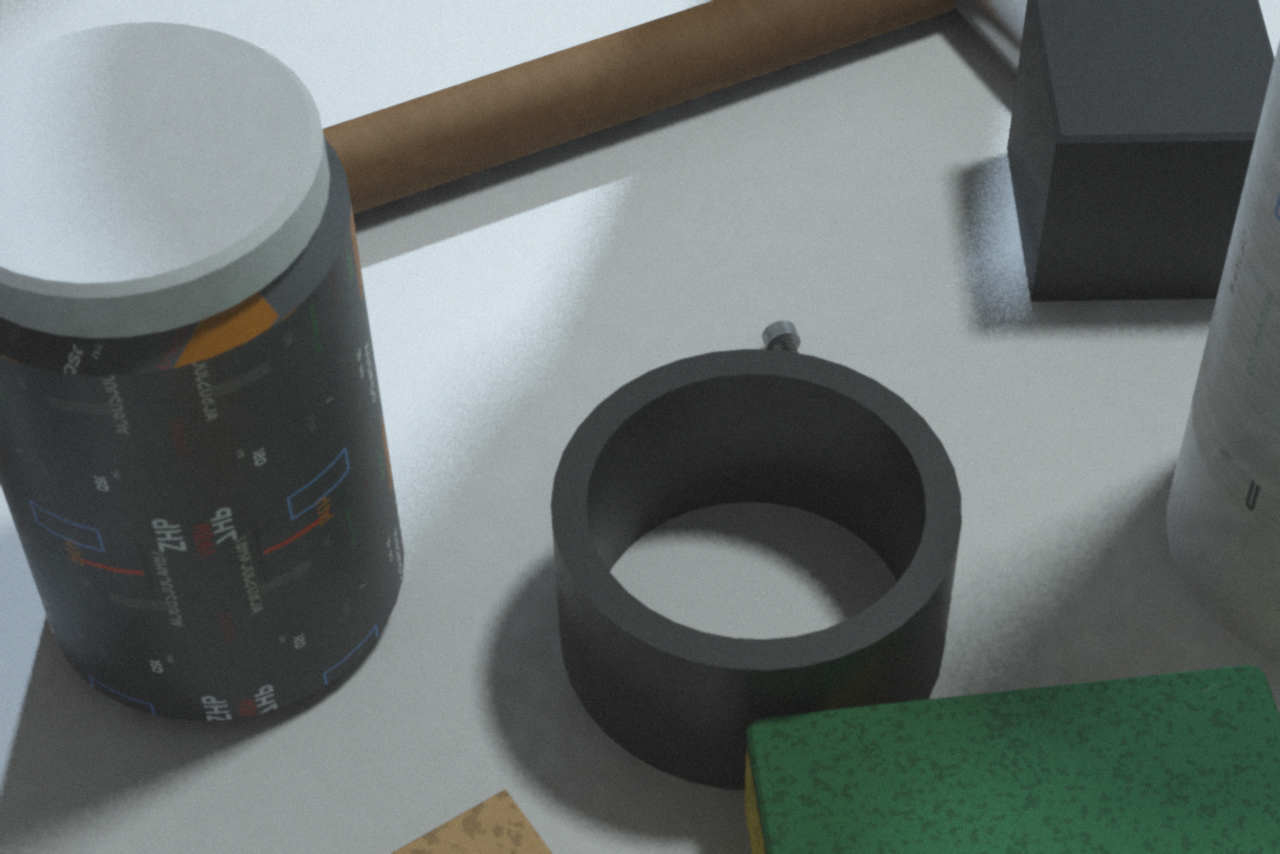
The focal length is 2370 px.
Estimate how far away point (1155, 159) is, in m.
0.59
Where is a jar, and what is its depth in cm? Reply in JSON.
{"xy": [188, 373], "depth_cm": 45.8}
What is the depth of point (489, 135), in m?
0.65
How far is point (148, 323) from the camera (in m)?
0.45
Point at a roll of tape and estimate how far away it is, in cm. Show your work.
Location: (750, 455)
Edge pixels: (556, 583), (957, 554)
Span in the image = √((957 − 556)² + (583 − 554)²) = 402 px
Physical span ≈ 8.9 cm
Depth = focal length × physical span ÷ span in the image = 2370 × 8.9 ÷ 402 = 52.5 cm
